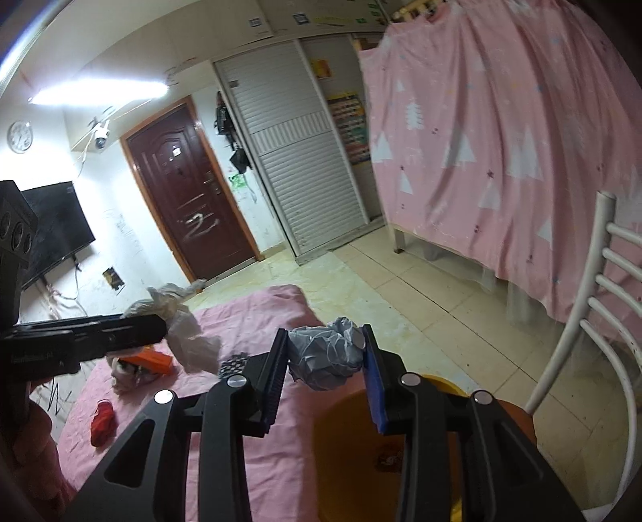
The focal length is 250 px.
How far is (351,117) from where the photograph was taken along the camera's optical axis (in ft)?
6.222

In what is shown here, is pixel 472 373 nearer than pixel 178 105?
Yes

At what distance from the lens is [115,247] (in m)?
1.632

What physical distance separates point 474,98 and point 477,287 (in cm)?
99.7

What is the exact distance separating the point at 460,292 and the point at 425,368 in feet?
1.748

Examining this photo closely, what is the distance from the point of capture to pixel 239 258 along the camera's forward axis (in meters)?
2.676

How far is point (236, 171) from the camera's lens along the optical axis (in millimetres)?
2269

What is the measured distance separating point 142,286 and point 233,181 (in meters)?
1.404

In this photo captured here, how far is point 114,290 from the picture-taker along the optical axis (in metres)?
1.451

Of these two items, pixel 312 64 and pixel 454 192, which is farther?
pixel 312 64

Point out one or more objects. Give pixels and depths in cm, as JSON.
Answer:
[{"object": "yellow bin", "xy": [353, 442], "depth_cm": 33.3}, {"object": "crumpled grey-white paper ball", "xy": [327, 357], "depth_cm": 10.3}]

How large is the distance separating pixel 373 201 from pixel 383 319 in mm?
1366

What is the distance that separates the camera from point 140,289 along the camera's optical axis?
1857 mm

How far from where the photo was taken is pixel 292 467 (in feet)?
0.501

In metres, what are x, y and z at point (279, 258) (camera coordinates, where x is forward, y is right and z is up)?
(2.542, -0.441, 0.160)

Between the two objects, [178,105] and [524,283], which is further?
[178,105]

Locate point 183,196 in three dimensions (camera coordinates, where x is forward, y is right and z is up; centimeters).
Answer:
(221.4, -147.0, 82.4)

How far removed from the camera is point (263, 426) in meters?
0.064
